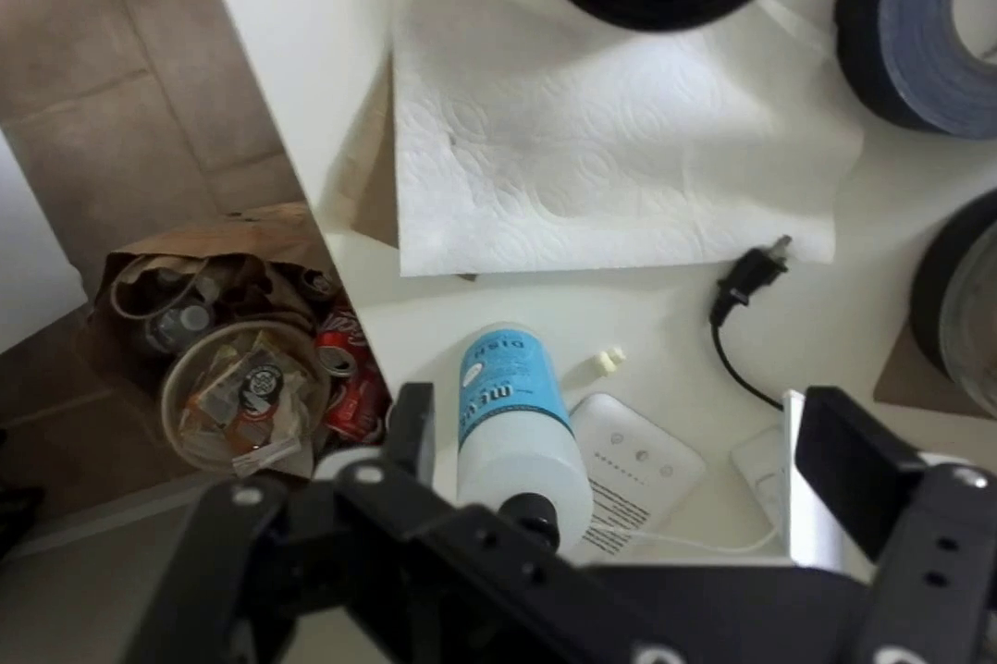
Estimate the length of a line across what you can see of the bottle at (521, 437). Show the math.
True size ≈ 5.8 cm
Edges: (459, 437), (573, 437)
Apparent size = 573 - 459 = 114 px
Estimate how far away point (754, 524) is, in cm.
52.4
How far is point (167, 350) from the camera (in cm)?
80.2
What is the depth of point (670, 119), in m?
0.41
